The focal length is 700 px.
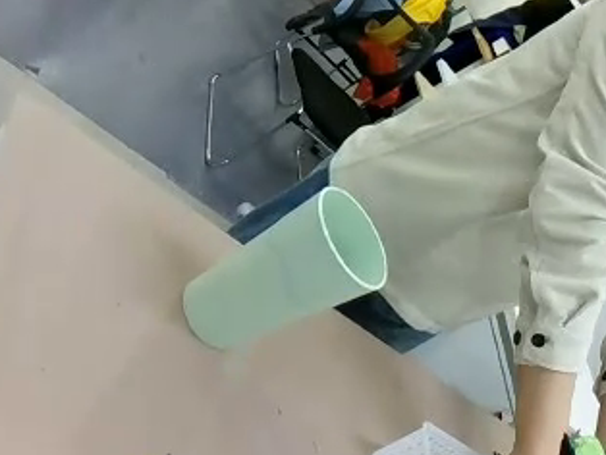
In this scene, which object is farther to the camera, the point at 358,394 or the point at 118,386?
the point at 358,394

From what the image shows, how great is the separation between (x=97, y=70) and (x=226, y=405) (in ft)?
5.94

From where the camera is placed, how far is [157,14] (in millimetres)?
2599

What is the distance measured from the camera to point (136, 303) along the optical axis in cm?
54.3

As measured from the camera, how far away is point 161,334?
54.9 centimetres

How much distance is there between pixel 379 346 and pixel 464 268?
15.4 cm

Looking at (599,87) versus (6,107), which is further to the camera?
(6,107)

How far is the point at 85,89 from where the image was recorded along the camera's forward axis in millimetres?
2063

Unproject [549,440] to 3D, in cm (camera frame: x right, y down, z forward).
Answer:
(24.9, 21.4, 65.4)

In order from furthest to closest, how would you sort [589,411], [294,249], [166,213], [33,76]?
[33,76]
[589,411]
[166,213]
[294,249]

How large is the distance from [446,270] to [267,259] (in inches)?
16.82

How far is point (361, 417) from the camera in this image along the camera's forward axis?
2.426ft

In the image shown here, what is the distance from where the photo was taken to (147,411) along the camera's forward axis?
49.8cm

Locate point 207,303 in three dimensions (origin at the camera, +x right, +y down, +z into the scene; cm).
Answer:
(-7.9, 6.2, 56.9)

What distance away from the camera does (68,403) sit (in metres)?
0.44

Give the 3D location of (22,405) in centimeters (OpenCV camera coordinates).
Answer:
(-18.0, 11.3, 41.2)

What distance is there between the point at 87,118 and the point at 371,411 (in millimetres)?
1540

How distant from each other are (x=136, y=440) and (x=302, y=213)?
0.681ft

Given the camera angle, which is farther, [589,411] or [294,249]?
[589,411]

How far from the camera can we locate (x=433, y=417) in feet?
2.87

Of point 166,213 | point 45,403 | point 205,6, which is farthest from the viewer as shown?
point 205,6

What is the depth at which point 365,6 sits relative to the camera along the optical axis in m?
2.54

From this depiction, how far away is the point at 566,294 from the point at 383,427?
0.26m
